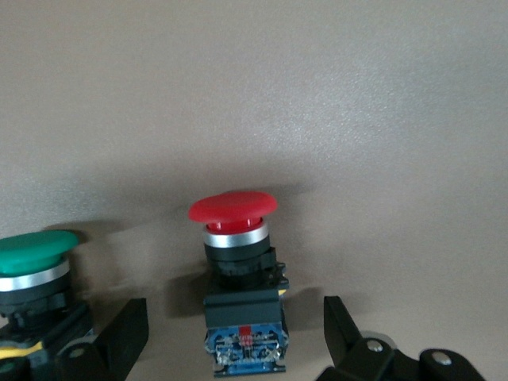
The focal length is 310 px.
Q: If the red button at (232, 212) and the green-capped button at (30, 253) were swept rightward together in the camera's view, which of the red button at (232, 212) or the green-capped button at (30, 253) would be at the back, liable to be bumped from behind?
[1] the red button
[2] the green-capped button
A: [2]
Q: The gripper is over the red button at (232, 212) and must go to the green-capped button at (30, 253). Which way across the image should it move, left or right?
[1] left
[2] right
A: [1]
